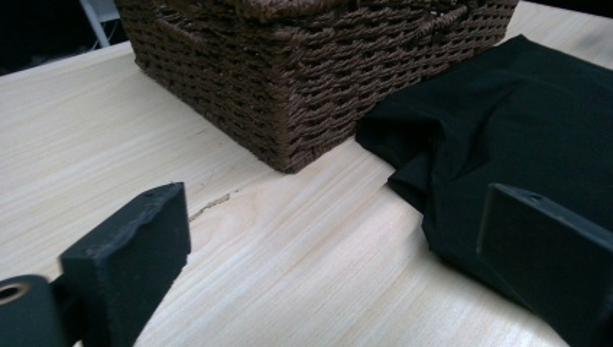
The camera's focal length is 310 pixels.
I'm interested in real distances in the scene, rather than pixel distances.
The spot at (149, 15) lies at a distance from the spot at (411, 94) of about 235 mm.
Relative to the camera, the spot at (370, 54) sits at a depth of 226 mm.
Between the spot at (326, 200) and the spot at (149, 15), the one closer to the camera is the spot at (326, 200).
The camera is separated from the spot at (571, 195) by 178 mm.
